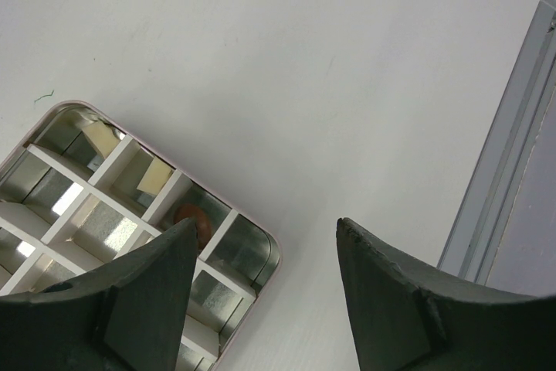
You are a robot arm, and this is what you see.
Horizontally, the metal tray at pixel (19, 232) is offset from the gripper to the left.
